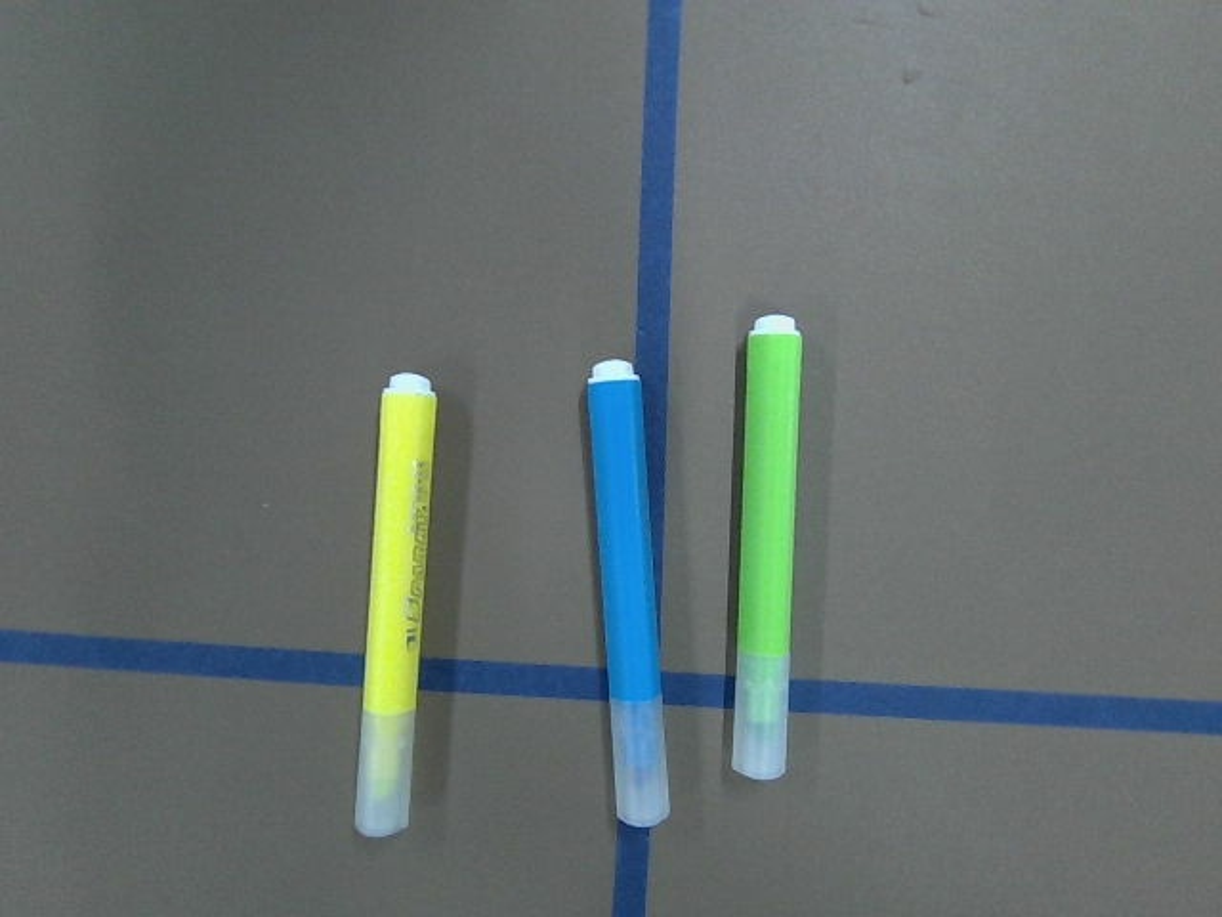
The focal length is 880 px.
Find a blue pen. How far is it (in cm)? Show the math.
Position in the image: (617, 430)
Opposite edges: (612, 359), (644, 826)
Size in the image = sqrt((644 - 612)^2 + (826 - 359)^2) = 468 px
Actual size: about 13.5 cm
Distance from the camera = focal length * actual size / size in the image = 880 * 13.5 / 468 = 25.4 cm
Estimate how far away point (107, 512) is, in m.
0.267
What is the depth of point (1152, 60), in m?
0.265
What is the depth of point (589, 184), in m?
0.266
